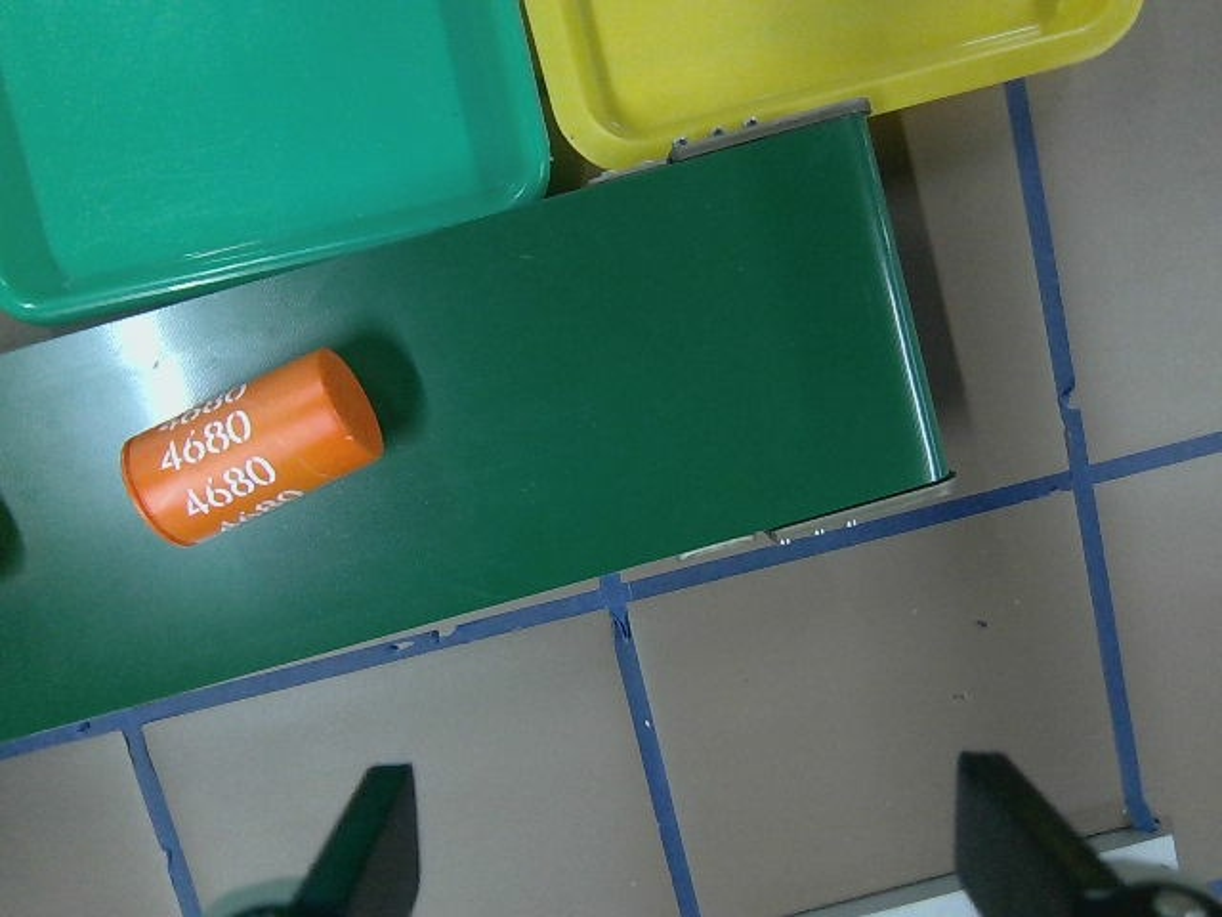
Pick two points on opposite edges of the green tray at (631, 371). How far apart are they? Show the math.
Actual span ≈ 14.5 cm
Opposite edges: (383, 251), (481, 606)
Span in the image = √((481 - 383)² + (606 - 251)²) = 368 px
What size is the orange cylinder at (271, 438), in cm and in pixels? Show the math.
Actual span ≈ 9.3 cm
Opposite edges: (135, 506), (365, 393)
Span in the image = √((365 - 135)² + (506 - 393)²) = 256 px
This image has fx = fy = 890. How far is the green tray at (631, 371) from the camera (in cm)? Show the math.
Depth = focal length · actual span / span in the image = 890 · 14.5 / 368 = 35.1 cm
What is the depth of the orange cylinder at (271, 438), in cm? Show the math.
Depth = focal length · actual span / span in the image = 890 · 9.3 / 256 = 32.3 cm
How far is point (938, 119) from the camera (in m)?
0.412
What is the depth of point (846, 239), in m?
0.347
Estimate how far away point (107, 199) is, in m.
0.400
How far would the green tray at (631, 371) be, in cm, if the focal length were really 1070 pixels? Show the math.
Depth = focal length · actual span / span in the image = 1070 · 14.5 / 368 = 42.2 cm
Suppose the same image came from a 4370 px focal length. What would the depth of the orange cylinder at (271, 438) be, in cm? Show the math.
Depth = focal length · actual span / span in the image = 4370 · 9.3 / 256 = 158.8 cm
